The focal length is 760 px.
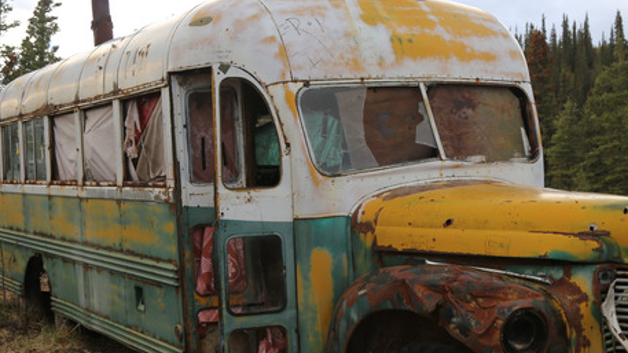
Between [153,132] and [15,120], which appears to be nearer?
[153,132]

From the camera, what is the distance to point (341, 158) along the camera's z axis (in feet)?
14.2

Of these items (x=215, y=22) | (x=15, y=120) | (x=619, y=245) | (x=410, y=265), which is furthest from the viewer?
(x=15, y=120)

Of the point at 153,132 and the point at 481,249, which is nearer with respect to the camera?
the point at 481,249

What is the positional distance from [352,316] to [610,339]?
125cm

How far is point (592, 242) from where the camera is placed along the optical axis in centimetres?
324

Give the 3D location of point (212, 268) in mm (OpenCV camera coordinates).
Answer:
(-640, 580, 4779)

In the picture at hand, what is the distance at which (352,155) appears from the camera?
14.2 ft

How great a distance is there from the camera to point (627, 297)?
10.7 feet

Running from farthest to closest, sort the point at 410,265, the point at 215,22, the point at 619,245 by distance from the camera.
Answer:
the point at 215,22, the point at 410,265, the point at 619,245

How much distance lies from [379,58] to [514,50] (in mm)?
1142

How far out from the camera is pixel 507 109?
496 cm

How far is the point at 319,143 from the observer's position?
14.1 feet

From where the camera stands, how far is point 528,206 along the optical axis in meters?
3.50

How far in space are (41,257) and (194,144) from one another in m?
3.96

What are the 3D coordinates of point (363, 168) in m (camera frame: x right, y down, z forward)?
(0.28, -0.05, 4.32)

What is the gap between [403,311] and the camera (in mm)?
3700

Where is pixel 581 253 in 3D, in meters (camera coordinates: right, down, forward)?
(1.15, 0.33, 3.25)

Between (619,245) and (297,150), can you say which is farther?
(297,150)

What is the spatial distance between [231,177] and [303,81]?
0.72 metres

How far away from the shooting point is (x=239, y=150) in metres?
4.60

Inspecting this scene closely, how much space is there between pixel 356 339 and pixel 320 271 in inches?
17.2

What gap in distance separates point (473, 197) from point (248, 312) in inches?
57.9
